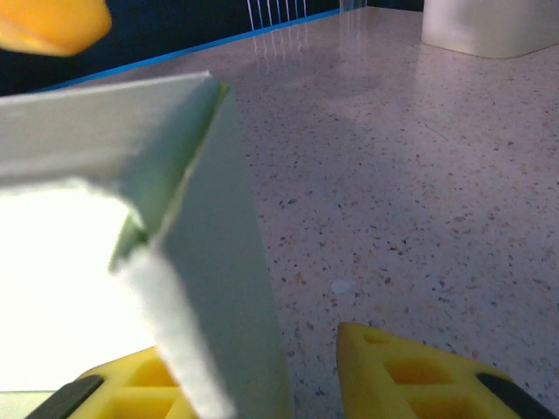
How far is the point at (349, 255) to the point at (514, 99), in centimeters? Format: JSON
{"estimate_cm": 20.6}
Measure how much further back the point at (472, 27) is relative to the point at (291, 266). Use centimeters. Format: JSON
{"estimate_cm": 17.7}
Let me know the depth of the point at (106, 387). Use centimeters. Format: JSON
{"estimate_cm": 6.0}
For the point at (470, 188) and the point at (514, 99), which is farther from the camera? Format: JSON
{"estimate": "point at (514, 99)"}
Estimate the camera's range to the point at (349, 255). Use centimeters. Format: JSON
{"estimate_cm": 15.7}
depth of the point at (337, 250)
Use centimeters. Format: JSON
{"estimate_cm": 16.0}
Tell me how far it is between the point at (106, 387) and the point at (472, 27). Use centimeters. Format: JSON
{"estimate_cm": 41.0}
